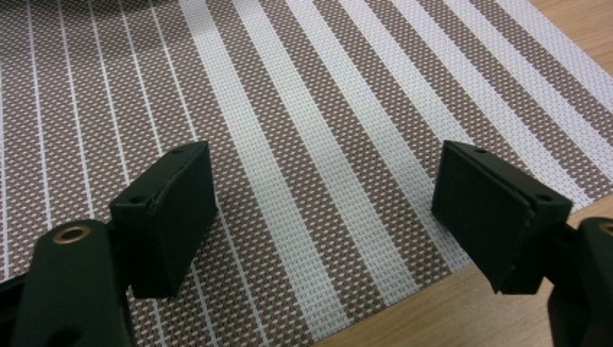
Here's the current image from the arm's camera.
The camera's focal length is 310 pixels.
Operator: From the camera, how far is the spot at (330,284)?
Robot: 9.2 centimeters
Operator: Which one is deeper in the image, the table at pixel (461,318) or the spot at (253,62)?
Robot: the spot at (253,62)
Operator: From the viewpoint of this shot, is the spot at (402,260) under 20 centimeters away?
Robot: yes
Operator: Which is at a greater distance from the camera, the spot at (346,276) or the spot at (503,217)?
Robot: the spot at (346,276)
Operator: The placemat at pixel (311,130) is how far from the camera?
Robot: 11.5 centimeters
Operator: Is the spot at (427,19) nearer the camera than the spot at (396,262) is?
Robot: no
